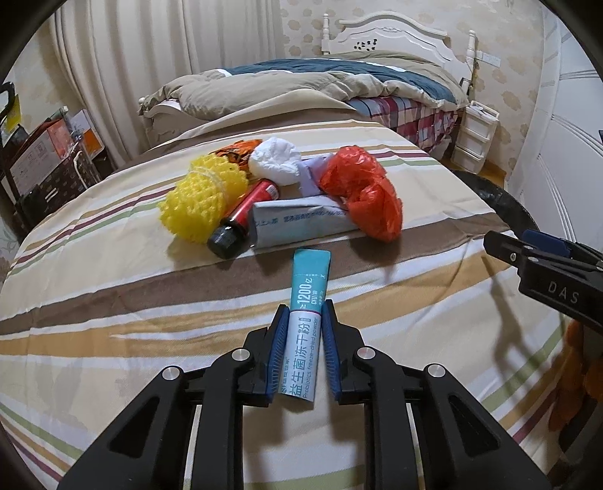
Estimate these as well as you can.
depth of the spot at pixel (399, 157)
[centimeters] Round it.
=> 24 centimeters
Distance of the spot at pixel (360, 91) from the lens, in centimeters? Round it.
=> 47 centimeters
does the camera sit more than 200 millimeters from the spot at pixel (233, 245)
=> no
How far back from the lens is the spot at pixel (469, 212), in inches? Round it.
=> 7 inches
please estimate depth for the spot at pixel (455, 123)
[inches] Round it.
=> 52 inches
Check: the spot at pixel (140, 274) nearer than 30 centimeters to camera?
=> yes
